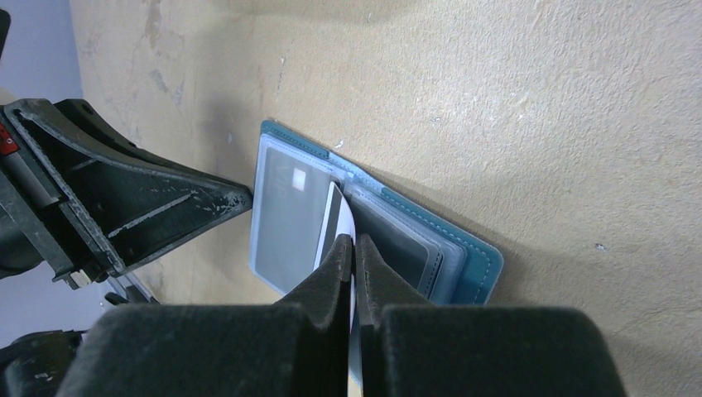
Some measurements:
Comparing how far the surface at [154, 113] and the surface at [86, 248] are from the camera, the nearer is the surface at [86, 248].
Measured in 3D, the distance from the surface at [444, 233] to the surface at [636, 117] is 7.1 centimeters.
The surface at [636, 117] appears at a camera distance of 9.9 centimeters.
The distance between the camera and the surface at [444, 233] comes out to 14.2 centimeters.
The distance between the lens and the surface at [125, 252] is 20.3 centimeters.
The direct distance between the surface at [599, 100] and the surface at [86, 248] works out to 24.5 centimeters.
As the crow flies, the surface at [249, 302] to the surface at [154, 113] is 20.3 centimeters.
